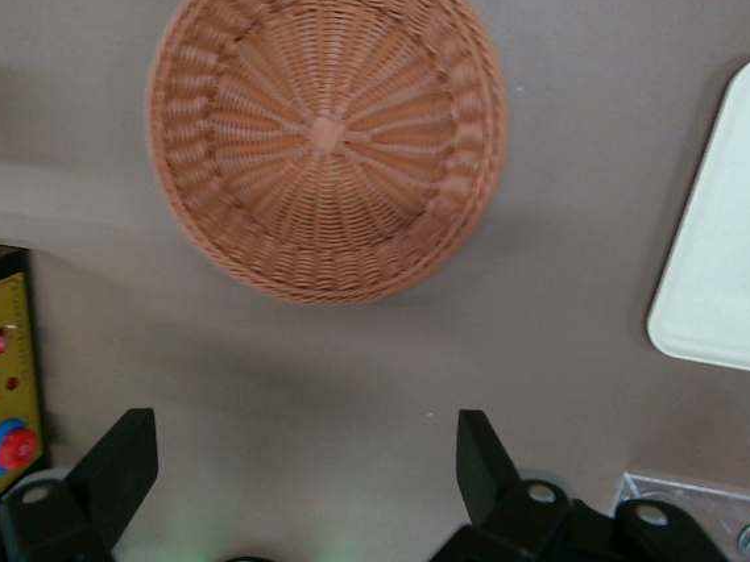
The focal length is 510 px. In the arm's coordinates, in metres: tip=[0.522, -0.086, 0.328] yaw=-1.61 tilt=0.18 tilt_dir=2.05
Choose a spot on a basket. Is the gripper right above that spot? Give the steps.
Basket: at (326, 107)
Spot straight below the gripper: (387, 224)
Gap right in the picture ≈ -0.054 m
Gap up in the picture ≈ 0.102 m
Picture right, in the arm's axes = (cos(yaw), sin(yaw)) = (cos(-1.61), sin(-1.61)) = (-0.039, -0.999)
Picture up, in the arm's axes = (-sin(yaw), cos(yaw)) = (0.999, -0.039)
Move = gap right × picture right + gap up × picture up = -0.054 × (-0.039, -0.999) + 0.102 × (0.999, -0.039) = (0.104, 0.050) m
Target = tip + move = (0.522, -0.086) + (0.104, 0.050) = (0.626, -0.036) m
Distance to move = √(0.104² + 0.050²) = 0.115 m
Lined up (within 0.02 m)? 0.115 ≥ 0.02, so no
